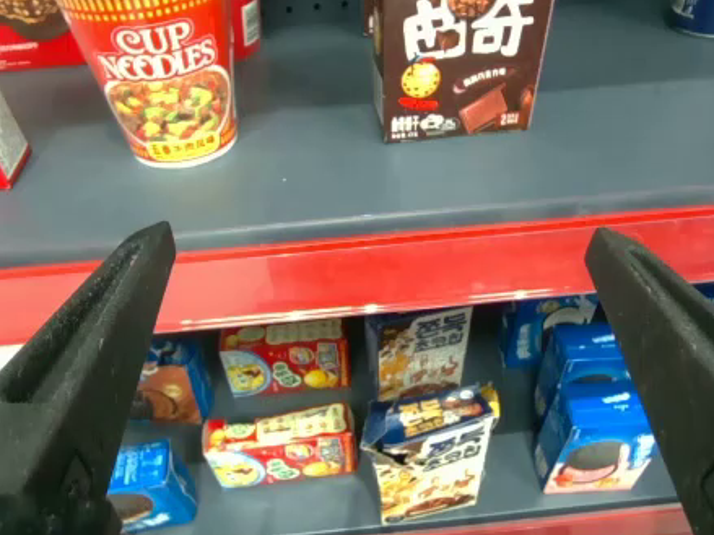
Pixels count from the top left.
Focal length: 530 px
Input: Where along the depth axis is the surface at (270, 244), counting from the camera (inches)? Tell me briefly.
Output: In this image, the depth of the surface at (270, 244) is roughly 10.8 inches.
Input: Give the depth of the noodle cup relative to the camera. In inches, please. Tell me briefly.
Output: Along the camera's viewing axis, the noodle cup is 10.5 inches out.
Input: Compute the depth of the surface at (454, 430) in camera coordinates. In inches, please. Tell me briefly.
Output: The distance between the lens and the surface at (454, 430) is 18.7 inches.
